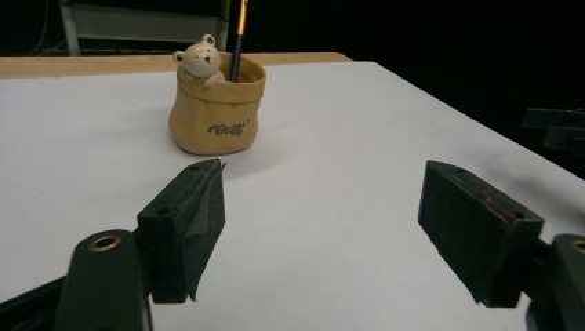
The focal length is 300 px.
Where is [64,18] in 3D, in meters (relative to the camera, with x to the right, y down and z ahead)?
(-1.001, -0.645, 1.300)

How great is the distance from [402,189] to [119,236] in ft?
1.011

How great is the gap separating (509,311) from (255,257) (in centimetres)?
20.8

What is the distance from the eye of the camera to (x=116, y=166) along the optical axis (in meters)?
0.246

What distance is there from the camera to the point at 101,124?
283 millimetres

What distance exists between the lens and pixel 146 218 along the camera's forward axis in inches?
2.55

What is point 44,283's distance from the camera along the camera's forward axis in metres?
0.164

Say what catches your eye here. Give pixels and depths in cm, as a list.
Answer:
- pot (220, 108): 25.7 cm

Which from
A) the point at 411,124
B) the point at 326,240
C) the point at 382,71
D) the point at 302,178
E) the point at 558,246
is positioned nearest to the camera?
the point at 558,246

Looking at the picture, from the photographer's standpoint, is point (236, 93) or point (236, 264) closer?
point (236, 264)

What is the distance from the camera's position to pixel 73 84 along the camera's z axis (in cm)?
32.2

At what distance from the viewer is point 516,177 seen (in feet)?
1.385

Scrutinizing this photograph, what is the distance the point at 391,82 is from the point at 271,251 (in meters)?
0.507

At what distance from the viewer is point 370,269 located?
0.765 feet

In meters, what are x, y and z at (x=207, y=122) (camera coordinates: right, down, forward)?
(-0.074, -0.038, 0.261)

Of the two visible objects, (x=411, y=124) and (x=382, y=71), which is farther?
(x=382, y=71)

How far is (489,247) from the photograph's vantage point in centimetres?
7.0

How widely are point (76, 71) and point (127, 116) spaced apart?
0.503 feet
